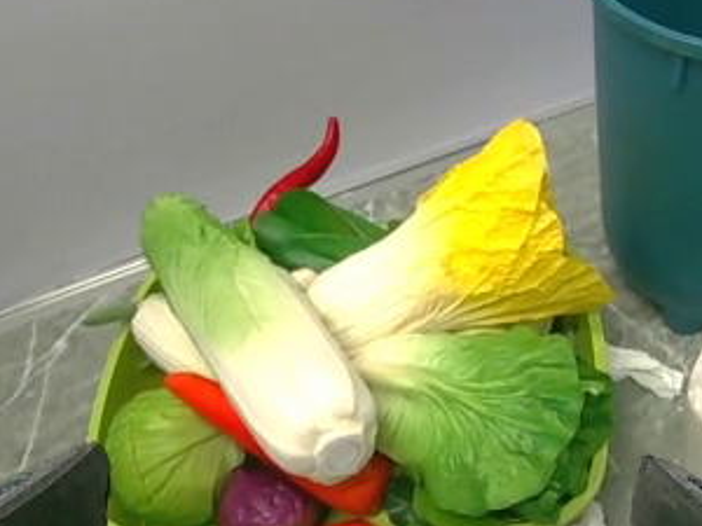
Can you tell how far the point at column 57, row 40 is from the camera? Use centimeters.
About 74.2 cm from the camera.
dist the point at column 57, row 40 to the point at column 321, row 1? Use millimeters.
Best guess: 214 mm.
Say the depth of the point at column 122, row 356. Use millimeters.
The camera is 688 mm from the point at column 122, row 356.
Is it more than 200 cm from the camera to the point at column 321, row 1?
No.
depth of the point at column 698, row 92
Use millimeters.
Close to 538 mm.
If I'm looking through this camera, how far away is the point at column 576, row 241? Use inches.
It's 31.6 in away.
